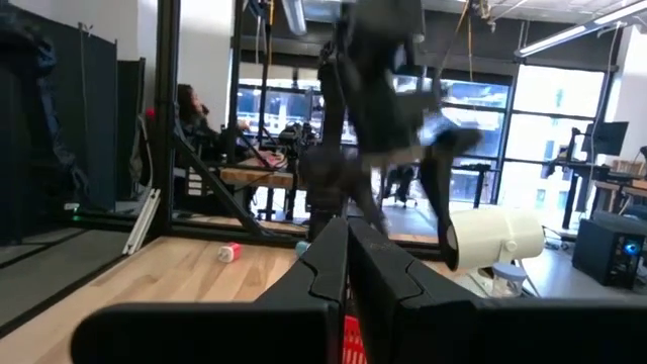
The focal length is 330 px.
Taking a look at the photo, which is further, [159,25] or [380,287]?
[159,25]

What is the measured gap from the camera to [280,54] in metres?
3.997

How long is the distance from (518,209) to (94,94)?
11.432 ft

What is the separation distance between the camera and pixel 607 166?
3.144 meters

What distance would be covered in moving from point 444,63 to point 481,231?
4.050 meters

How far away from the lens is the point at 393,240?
0.797 m

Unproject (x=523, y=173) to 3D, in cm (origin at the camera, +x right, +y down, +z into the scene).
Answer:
(251.3, -7.1, 408.0)

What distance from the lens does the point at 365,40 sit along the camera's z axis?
0.940 ft

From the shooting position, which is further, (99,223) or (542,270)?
(542,270)

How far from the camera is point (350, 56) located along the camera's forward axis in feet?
1.071

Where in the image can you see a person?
[192,107]

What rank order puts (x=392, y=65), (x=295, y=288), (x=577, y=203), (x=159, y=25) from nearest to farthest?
(x=295, y=288)
(x=392, y=65)
(x=159, y=25)
(x=577, y=203)

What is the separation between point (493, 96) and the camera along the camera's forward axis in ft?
13.348

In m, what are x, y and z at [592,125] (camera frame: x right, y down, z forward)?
(2.716, -0.532, 3.262)

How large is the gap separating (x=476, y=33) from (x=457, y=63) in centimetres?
40.8

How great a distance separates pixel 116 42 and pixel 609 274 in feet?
16.245

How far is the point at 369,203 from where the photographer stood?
1.004 feet

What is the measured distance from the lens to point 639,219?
280.7 cm
